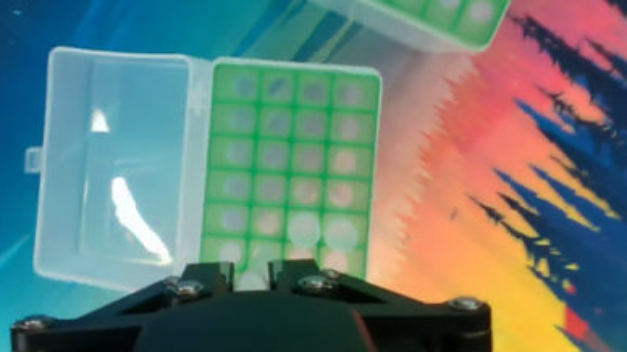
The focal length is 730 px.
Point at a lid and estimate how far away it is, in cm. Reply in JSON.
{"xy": [125, 125], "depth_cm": 49.8}
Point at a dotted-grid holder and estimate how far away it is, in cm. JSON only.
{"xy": [293, 133], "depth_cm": 36.1}
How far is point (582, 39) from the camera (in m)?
0.49
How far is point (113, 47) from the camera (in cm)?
49.9
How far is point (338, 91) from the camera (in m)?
0.36
